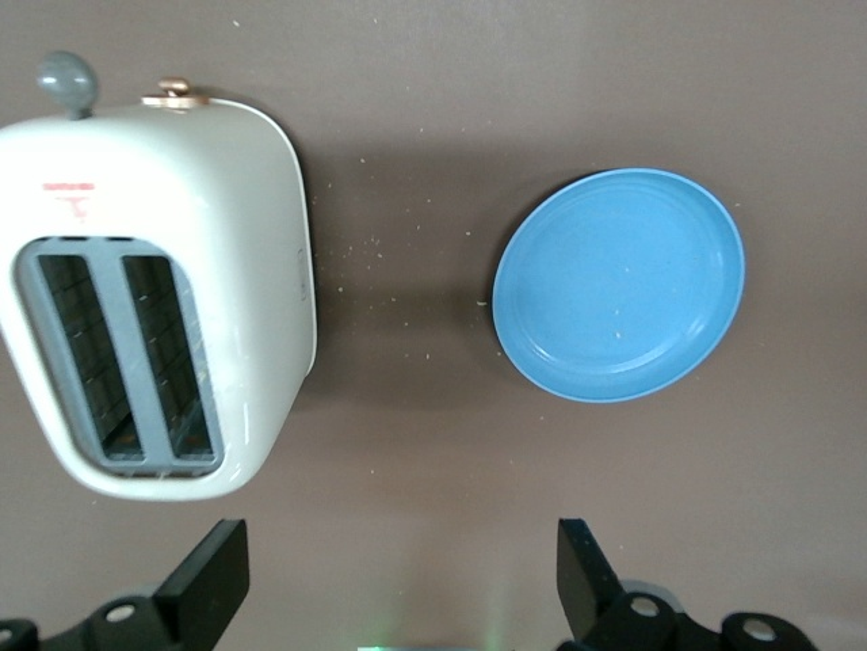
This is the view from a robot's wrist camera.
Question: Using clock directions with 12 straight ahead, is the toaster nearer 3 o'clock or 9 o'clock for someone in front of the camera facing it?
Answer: 3 o'clock

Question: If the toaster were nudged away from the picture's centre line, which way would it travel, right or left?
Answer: left

